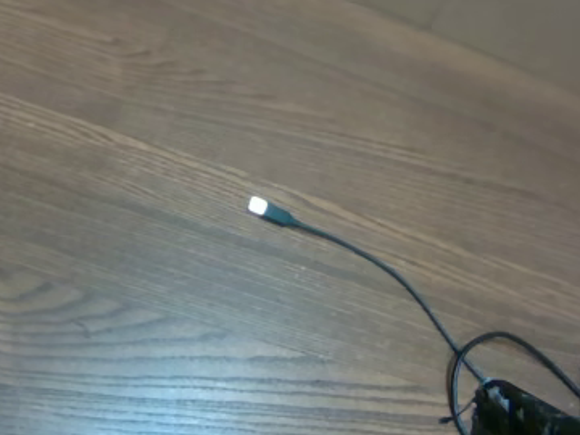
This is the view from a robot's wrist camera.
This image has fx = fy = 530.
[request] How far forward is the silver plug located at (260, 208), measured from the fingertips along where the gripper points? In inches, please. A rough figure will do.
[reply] 15 inches
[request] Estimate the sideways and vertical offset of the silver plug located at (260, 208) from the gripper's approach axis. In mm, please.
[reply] 30 millimeters to the right, 137 millimeters down
